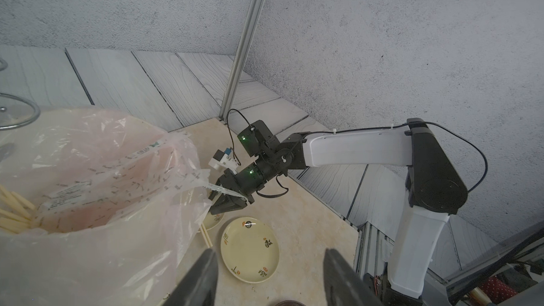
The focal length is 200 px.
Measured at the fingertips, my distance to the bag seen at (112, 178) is 0.29 m.
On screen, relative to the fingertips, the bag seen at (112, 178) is higher.
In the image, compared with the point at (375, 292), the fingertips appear higher.
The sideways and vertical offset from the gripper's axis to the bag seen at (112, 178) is 0.22 m to the left and 0.09 m down.
